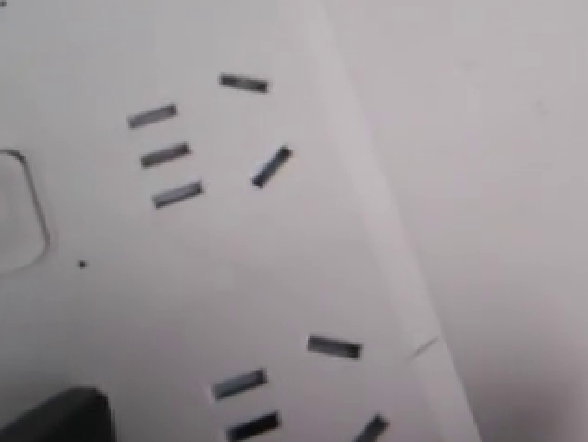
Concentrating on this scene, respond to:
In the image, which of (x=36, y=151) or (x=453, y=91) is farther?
(x=453, y=91)

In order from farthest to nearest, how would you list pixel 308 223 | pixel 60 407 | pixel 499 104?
pixel 499 104 > pixel 308 223 > pixel 60 407

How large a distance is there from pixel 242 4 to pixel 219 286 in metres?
0.044

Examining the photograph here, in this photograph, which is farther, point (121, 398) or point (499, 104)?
point (499, 104)

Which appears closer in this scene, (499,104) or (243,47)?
(243,47)

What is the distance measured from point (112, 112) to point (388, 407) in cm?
6.0

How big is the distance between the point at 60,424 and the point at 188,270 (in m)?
0.033

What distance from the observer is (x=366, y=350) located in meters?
0.128

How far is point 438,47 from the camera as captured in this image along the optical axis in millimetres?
167

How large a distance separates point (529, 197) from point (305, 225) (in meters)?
0.044

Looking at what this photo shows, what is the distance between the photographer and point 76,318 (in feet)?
0.436

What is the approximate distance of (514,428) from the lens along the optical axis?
136mm

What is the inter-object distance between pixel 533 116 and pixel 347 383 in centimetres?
6.3

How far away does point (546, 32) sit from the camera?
0.538 ft

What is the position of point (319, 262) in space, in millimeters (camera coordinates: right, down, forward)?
(4, 6, 132)

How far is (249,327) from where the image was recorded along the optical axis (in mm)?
130

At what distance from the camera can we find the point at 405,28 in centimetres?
16.9

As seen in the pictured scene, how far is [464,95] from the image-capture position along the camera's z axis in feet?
0.536

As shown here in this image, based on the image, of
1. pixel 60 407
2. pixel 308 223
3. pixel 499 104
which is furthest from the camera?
pixel 499 104

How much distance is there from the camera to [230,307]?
0.430 feet

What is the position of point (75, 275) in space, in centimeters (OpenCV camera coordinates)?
(-3.1, 0.8, 13.4)

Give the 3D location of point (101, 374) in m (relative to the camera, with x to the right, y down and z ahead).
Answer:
(-0.027, 0.021, 0.131)
